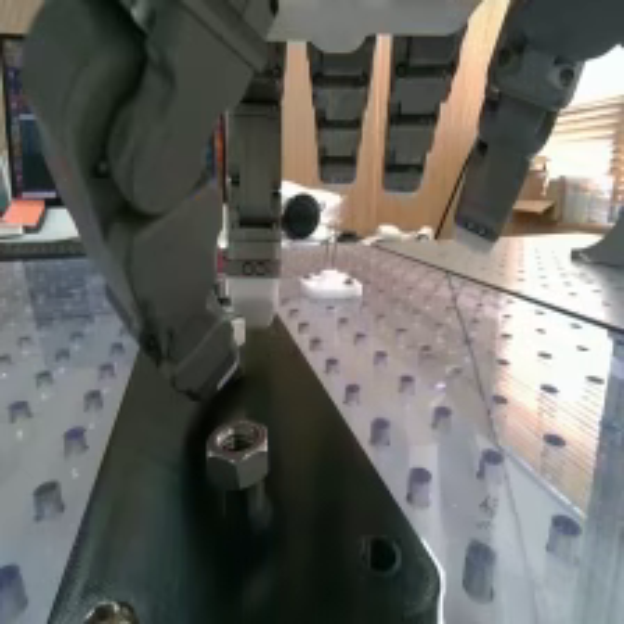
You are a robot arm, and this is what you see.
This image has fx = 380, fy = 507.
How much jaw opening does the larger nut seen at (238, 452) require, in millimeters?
Looks like 12 millimeters.

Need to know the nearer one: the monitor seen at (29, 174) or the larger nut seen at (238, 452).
The larger nut, by the look of it.

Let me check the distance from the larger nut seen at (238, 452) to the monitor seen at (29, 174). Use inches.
Roughly 46.4 inches in a straight line.

